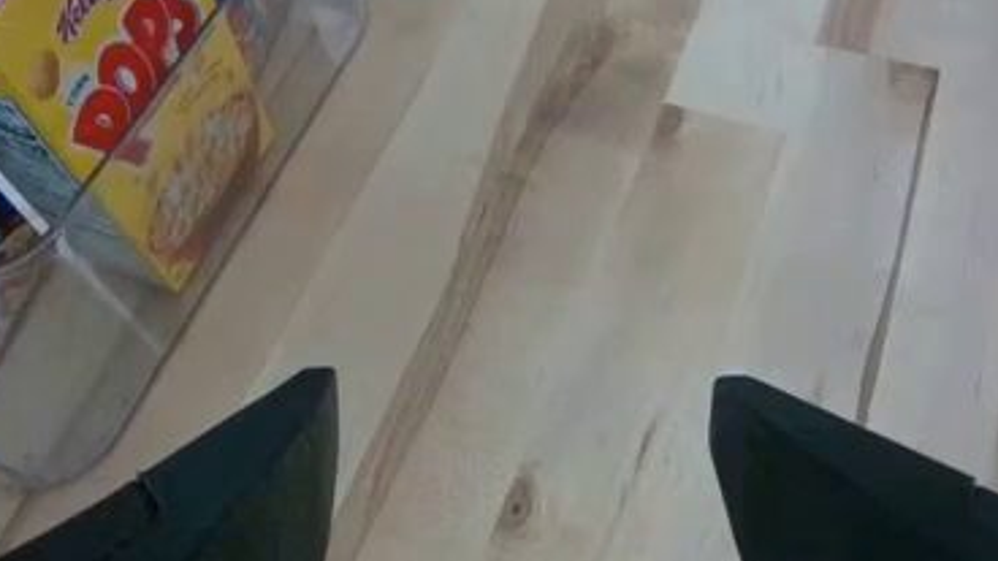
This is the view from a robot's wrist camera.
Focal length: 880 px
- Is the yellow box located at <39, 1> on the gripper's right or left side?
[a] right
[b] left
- [b] left
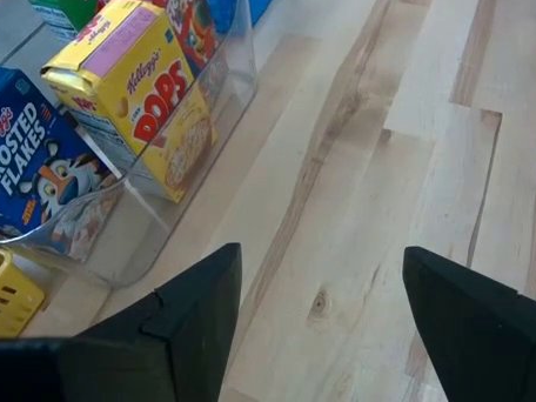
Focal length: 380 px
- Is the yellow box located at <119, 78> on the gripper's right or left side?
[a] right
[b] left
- [b] left
